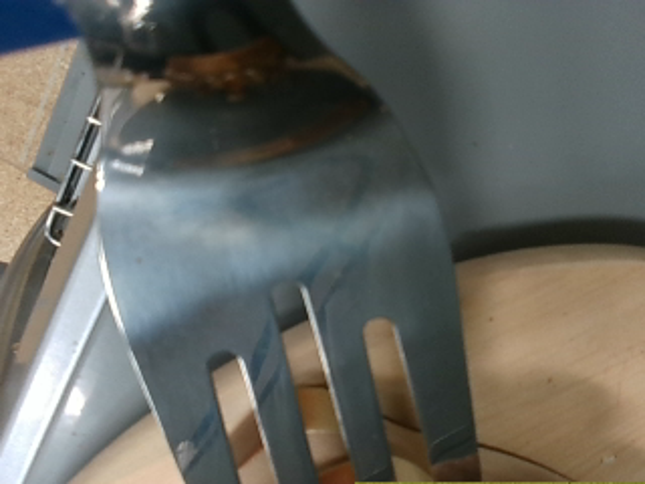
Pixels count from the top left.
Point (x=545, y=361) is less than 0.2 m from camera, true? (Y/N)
Y.

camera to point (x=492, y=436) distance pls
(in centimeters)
Relative to the camera, point (x=492, y=436) sits at a depth of 13.4 cm.

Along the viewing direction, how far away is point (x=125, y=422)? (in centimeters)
The camera sees point (x=125, y=422) at a depth of 14.7 cm.

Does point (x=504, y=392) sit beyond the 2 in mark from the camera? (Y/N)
Y.

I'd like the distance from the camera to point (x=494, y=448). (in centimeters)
Point (x=494, y=448) lies at roughly 13.4 cm from the camera.

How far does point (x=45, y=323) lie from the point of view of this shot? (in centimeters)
From where the picture was taken, point (x=45, y=323) is about 14.4 cm away.

